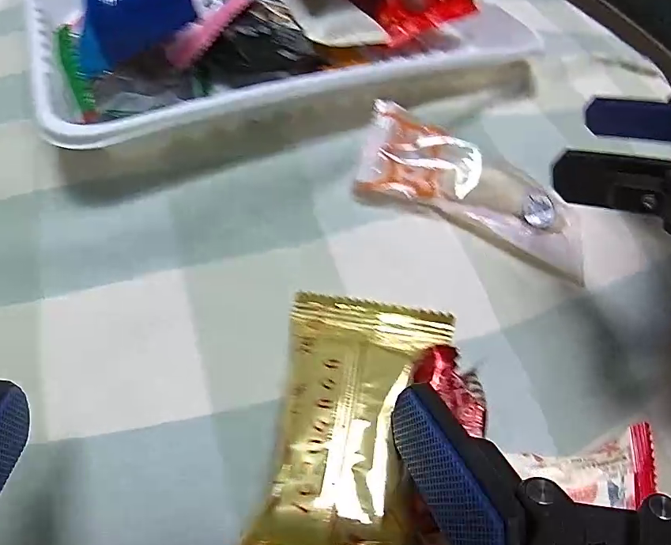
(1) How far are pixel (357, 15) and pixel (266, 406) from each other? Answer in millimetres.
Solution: 202 millimetres
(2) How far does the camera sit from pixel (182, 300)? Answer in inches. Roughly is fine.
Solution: 6 inches
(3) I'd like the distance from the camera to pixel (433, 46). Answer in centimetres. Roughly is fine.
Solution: 28 centimetres
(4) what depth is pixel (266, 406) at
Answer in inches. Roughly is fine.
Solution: 6 inches
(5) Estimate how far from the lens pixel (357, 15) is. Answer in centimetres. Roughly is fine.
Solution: 24 centimetres
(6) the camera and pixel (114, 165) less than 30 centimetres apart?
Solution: yes
